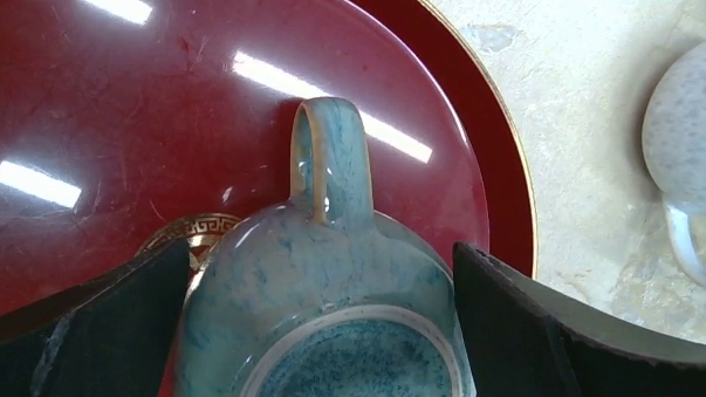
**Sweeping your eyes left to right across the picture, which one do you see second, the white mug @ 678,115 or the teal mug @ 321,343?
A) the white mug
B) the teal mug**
A) the white mug

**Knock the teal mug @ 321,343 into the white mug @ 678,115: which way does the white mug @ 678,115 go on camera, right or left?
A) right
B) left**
A) right

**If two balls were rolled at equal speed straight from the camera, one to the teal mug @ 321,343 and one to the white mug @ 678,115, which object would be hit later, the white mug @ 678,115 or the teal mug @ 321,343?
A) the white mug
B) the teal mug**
A) the white mug

